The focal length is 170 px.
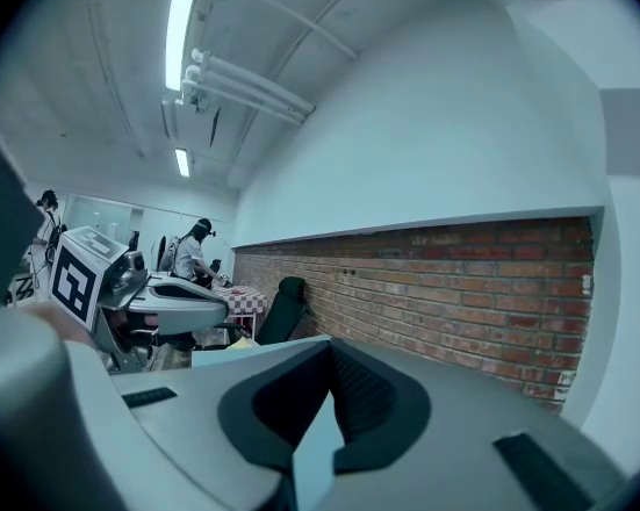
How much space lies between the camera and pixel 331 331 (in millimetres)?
1098

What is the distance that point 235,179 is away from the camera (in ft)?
12.509

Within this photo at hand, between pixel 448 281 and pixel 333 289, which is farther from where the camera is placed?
pixel 333 289

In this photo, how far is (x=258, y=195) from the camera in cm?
258.9

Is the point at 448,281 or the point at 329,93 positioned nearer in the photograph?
the point at 448,281

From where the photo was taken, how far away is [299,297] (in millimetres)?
1273

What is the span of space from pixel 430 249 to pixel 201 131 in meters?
2.875

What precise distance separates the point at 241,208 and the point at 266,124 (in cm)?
213.8

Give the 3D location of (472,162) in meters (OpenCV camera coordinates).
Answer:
(0.501, -0.309, 0.413)

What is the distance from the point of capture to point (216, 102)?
153.7 cm

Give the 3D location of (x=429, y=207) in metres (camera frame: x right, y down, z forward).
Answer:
(0.389, -0.172, 0.543)

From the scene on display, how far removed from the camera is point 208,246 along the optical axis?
411.1 cm

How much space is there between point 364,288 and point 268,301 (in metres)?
1.457

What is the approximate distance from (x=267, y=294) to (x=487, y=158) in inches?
87.70

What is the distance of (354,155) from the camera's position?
0.897 metres

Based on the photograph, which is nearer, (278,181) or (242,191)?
(278,181)

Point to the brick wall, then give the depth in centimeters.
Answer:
(464, 289), 52.6 centimeters

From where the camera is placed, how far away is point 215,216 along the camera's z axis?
4.156 m
